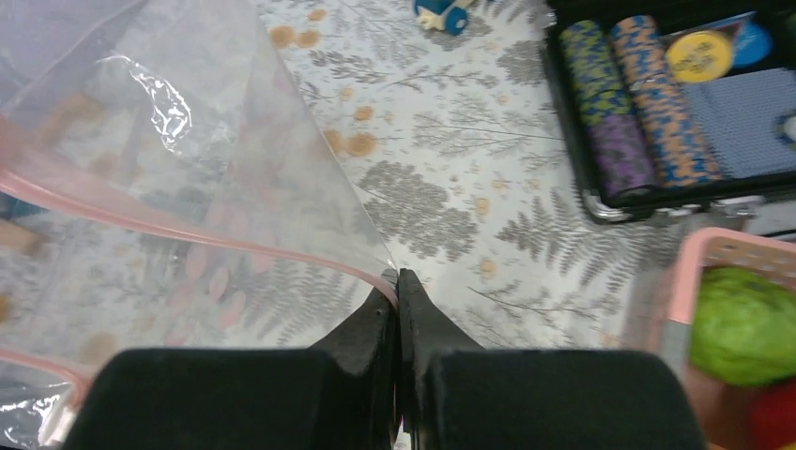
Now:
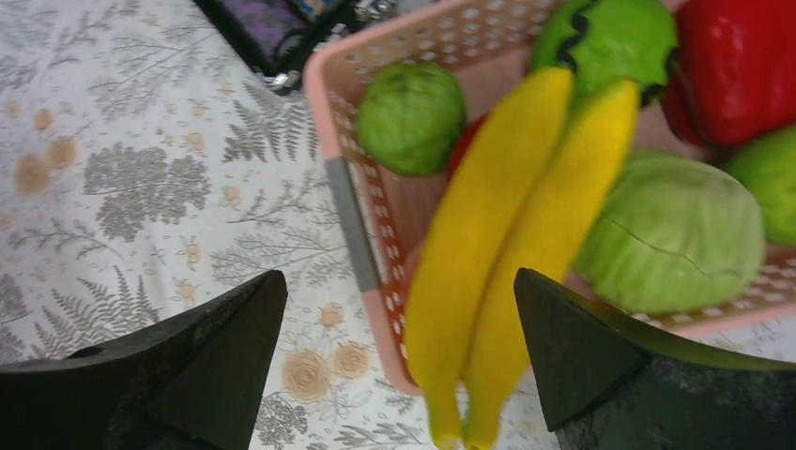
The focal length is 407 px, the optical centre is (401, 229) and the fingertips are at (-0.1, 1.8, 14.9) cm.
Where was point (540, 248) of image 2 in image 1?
out of view
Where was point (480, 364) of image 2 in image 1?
out of view
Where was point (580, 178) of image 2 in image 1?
out of view
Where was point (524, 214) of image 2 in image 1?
out of view
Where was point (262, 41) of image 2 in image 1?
[617, 176]
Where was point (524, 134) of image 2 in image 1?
out of view
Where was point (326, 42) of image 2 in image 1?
[671, 210]
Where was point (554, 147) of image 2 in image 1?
out of view
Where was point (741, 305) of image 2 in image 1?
out of view
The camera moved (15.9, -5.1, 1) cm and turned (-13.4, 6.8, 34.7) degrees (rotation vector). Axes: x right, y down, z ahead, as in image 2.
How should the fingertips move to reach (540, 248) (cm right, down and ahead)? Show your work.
Same point in image 1: out of view, so can't triangulate
Depth by eye: about 19.1 cm
Right of the camera = (x - centre x) * depth / focal length = (540 - 401) * 19.1 / 407 = 6.5 cm
Down from the camera = (y - centre y) * depth / focal length = (248 - 229) * 19.1 / 407 = 0.9 cm
Offset = (right, down, depth) - fingertips = (6.5, 0.9, 19.1) - (-0.1, 1.8, 14.9) = (6.6, -0.9, 4.2) cm
If I closed now, would that point be between the fingertips? no
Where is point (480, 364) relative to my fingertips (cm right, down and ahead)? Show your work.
Same point in image 1: out of view, so can't triangulate
Depth by eye: about 19.3 cm
Right of the camera = (x - centre x) * depth / focal length = (480 - 401) * 19.3 / 407 = 3.7 cm
Down from the camera = (y - centre y) * depth / focal length = (364 - 229) * 19.3 / 407 = 6.4 cm
Offset = (right, down, depth) - fingertips = (3.7, 6.4, 19.3) - (-0.1, 1.8, 14.9) = (3.8, 4.6, 4.4) cm
If I closed now, would that point be between the fingertips? no
